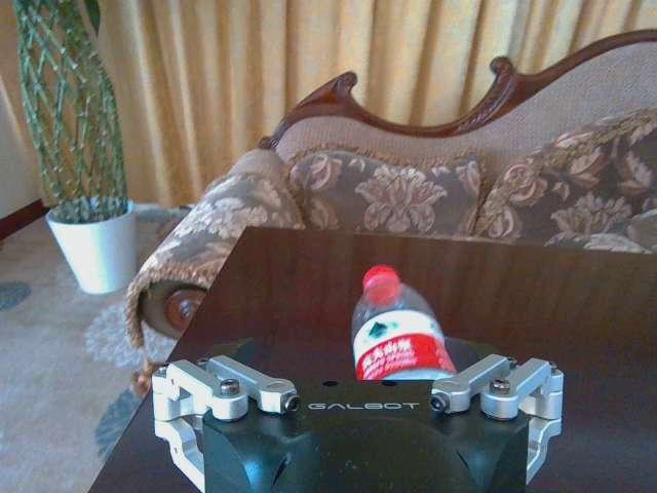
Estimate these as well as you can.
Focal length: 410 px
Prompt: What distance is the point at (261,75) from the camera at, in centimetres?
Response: It's about 203.7cm away.

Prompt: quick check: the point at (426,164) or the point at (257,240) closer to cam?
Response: The point at (257,240) is closest.

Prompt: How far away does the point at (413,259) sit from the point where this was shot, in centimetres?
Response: It's 46.9cm away.

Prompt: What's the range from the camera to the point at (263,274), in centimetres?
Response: Close to 43.3cm.

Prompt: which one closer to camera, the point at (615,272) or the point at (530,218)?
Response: The nearer one is the point at (615,272).

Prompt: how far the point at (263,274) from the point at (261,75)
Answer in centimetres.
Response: They're about 186.5cm apart.

